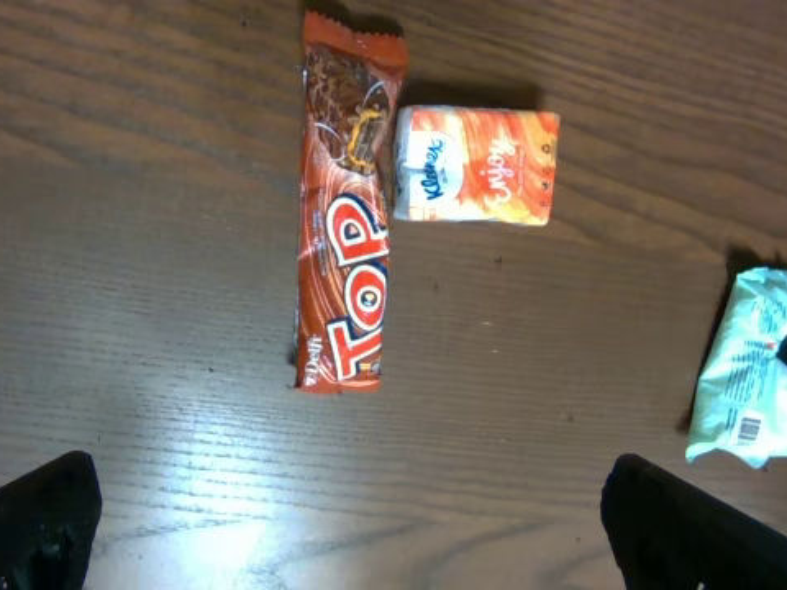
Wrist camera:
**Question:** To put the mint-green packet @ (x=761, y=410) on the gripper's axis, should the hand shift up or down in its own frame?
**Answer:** It's down.

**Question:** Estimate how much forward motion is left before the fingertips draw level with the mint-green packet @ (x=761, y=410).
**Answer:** It's 18.7 centimetres.

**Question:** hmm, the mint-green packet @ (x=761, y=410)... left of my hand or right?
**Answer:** Right.

